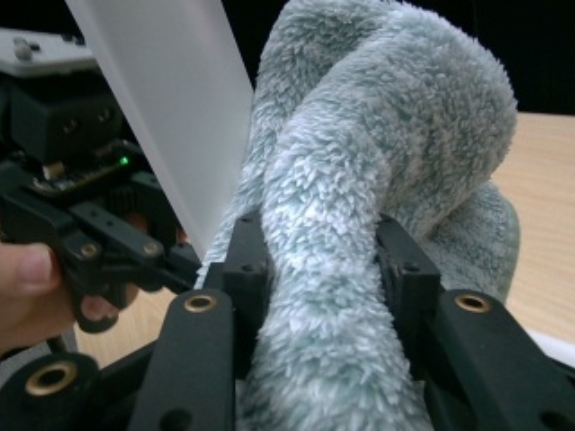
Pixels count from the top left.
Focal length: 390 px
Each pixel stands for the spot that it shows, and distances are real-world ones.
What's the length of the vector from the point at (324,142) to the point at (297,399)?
55 mm

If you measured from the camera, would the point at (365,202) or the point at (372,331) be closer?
the point at (372,331)

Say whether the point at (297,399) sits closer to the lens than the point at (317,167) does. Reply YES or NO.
YES

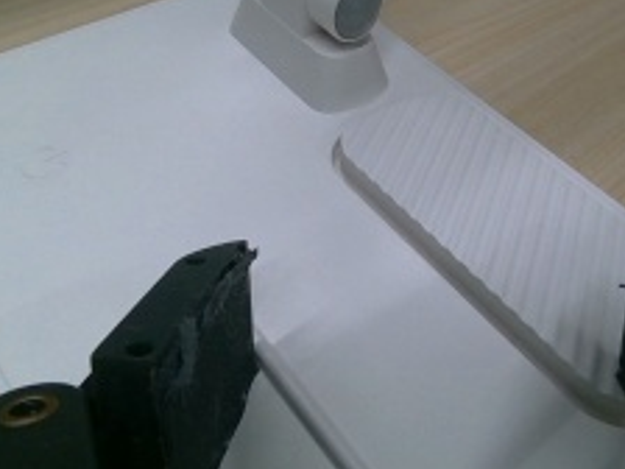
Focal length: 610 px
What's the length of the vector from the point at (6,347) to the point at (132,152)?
55 mm

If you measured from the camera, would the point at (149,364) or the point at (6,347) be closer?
the point at (149,364)

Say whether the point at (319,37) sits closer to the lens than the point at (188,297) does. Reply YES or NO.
NO

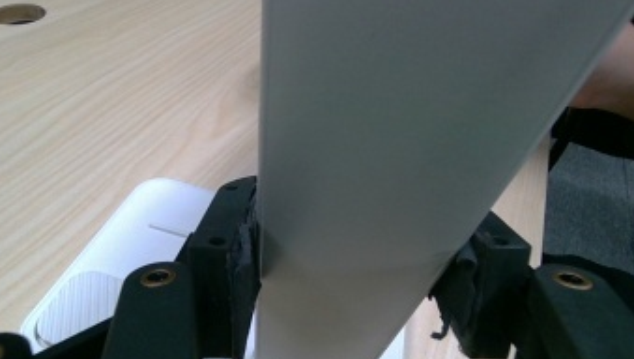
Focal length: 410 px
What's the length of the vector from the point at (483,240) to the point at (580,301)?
19 mm

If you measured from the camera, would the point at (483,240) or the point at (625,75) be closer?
the point at (483,240)

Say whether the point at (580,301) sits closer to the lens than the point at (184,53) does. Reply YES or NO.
YES

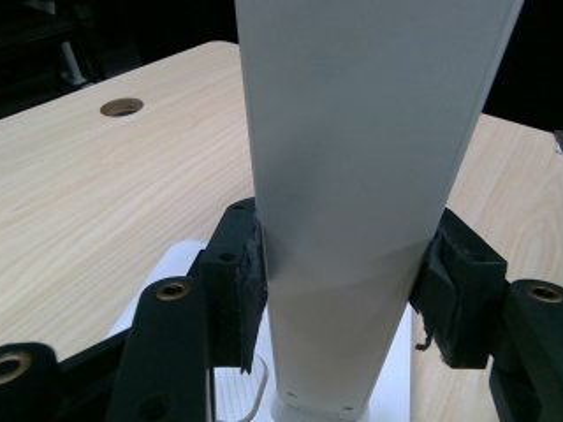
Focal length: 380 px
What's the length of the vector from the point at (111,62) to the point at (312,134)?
2146 mm

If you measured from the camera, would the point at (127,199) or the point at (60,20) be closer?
the point at (127,199)

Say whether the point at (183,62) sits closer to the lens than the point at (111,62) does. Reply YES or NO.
YES

